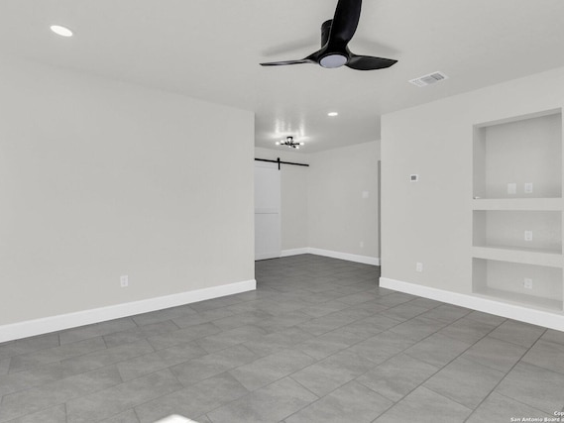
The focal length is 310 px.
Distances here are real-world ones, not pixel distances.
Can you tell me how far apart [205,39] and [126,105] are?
1459 mm

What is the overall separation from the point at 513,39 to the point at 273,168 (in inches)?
214

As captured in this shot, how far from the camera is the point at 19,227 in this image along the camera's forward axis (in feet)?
9.60

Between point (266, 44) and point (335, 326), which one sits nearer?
point (266, 44)

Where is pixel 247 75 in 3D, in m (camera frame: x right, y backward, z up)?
(-0.37, -3.35, 1.45)

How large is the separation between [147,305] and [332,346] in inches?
87.9

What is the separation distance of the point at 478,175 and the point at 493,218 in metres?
0.61

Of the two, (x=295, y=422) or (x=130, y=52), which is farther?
(x=130, y=52)

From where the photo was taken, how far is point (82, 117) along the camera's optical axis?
326 cm

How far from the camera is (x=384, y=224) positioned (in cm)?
482

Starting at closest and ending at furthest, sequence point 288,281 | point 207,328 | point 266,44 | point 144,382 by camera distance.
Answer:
point 144,382
point 266,44
point 207,328
point 288,281

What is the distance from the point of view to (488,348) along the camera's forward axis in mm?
2803

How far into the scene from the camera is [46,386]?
2.16 metres

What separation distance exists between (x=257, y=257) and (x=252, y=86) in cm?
445

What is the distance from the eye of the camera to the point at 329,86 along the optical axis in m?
3.68

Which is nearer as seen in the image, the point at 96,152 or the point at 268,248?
the point at 96,152

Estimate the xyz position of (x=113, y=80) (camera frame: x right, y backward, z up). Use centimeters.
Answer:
(-186, -344, 145)

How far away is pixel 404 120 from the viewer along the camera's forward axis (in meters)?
4.52

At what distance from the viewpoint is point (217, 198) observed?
14.1 feet

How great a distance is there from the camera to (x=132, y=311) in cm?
358

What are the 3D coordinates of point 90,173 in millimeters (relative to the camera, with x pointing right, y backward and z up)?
(-2030, -3301, 400)

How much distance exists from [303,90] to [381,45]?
121 centimetres

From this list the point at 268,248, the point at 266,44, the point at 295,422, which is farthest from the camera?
the point at 268,248
